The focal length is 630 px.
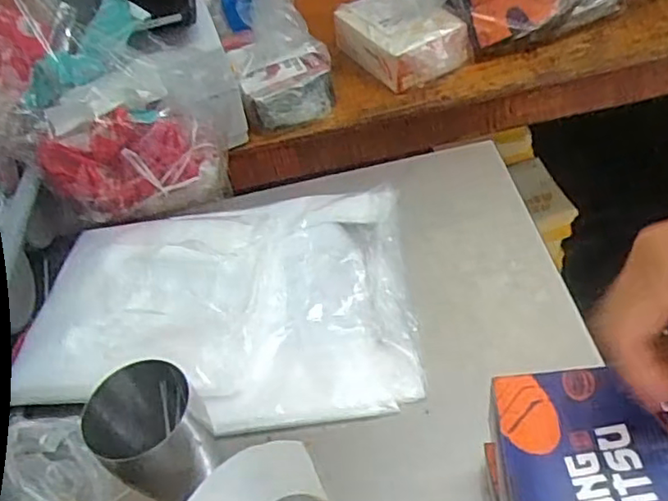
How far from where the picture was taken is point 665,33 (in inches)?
31.89

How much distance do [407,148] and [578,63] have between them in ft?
0.796

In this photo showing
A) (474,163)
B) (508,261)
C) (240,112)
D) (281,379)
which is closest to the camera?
(281,379)

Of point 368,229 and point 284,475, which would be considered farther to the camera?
point 368,229

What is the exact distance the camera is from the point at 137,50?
26.44 inches

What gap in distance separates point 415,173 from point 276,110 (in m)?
0.237

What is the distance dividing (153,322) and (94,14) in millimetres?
331

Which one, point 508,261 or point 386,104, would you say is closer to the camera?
point 508,261

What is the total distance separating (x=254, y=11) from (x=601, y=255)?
0.876 m

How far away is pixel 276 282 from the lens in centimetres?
59.7

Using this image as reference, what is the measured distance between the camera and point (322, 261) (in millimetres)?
603

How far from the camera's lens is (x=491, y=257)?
589 mm

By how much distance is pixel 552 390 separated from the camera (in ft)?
1.168

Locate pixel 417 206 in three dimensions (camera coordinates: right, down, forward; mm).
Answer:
(85, -45, 644)

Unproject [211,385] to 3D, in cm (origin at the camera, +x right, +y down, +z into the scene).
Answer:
(-10.2, 11.2, 52.3)

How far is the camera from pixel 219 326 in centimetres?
55.8

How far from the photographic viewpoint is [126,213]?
0.716 m

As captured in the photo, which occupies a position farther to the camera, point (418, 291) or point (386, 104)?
point (386, 104)

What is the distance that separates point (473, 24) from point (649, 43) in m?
0.225

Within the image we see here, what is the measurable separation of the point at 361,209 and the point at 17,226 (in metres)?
0.371

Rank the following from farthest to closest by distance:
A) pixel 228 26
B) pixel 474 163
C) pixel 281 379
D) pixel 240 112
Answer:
pixel 228 26
pixel 240 112
pixel 474 163
pixel 281 379

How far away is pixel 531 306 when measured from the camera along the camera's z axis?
1.816 ft

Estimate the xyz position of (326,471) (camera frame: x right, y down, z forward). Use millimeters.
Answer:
(-6, 168, 480)
